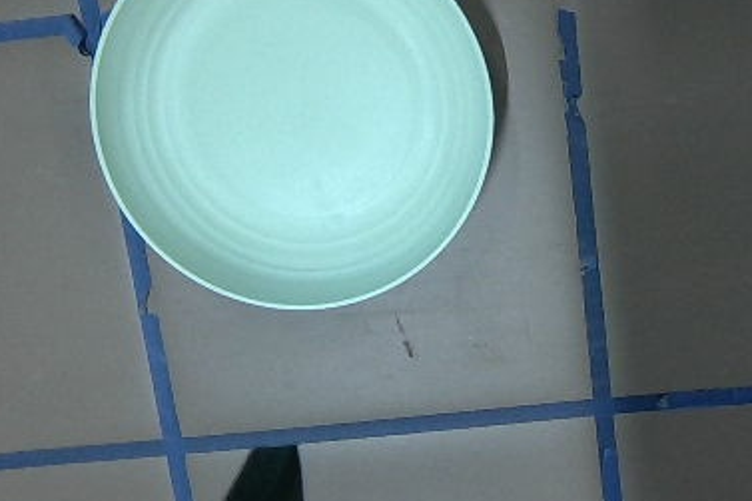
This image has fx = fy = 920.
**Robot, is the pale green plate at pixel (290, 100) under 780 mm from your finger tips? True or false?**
true

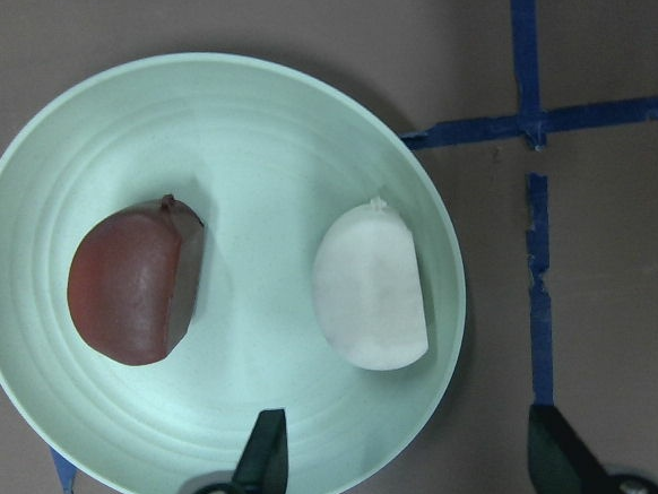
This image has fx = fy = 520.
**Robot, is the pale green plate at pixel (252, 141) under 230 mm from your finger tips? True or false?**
true

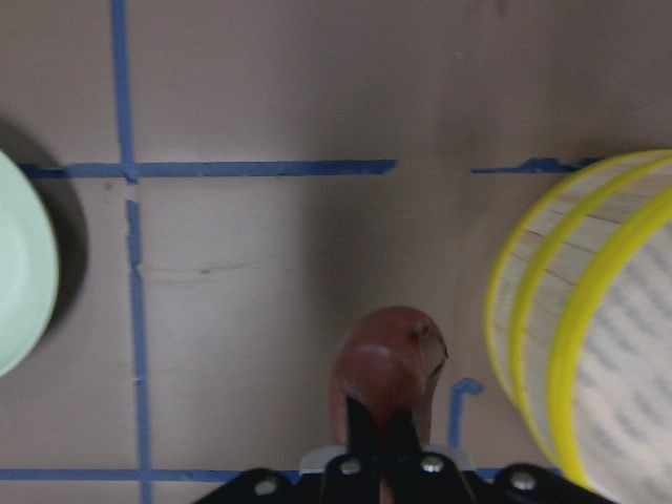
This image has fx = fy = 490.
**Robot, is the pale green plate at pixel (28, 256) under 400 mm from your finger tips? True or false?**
true

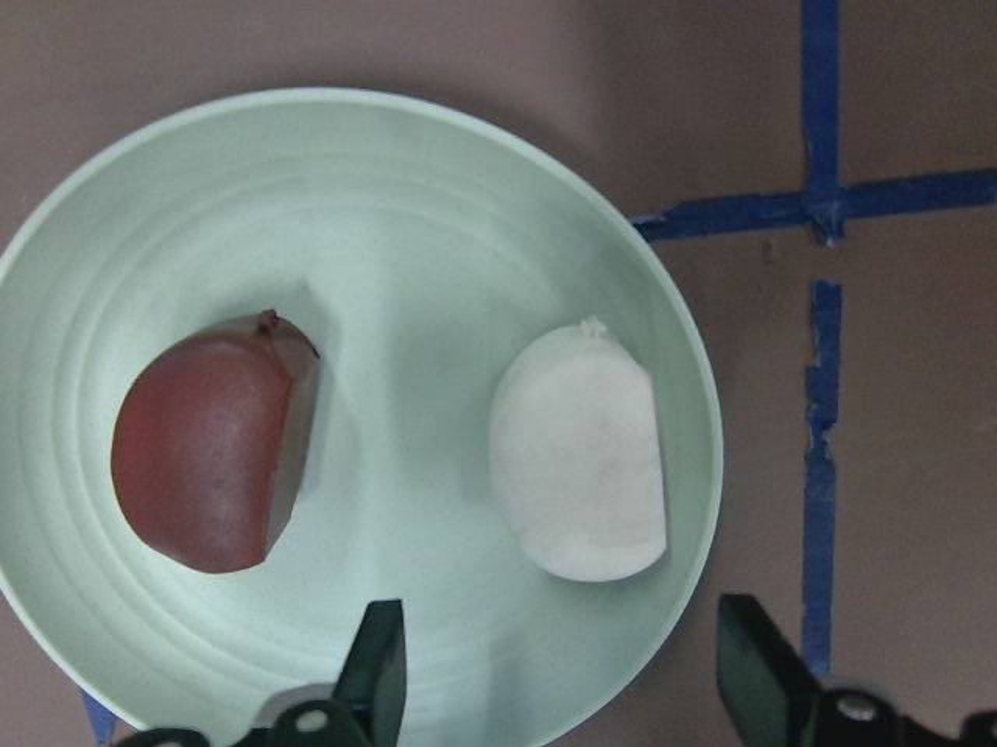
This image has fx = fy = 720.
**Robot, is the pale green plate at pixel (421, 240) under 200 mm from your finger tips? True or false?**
true

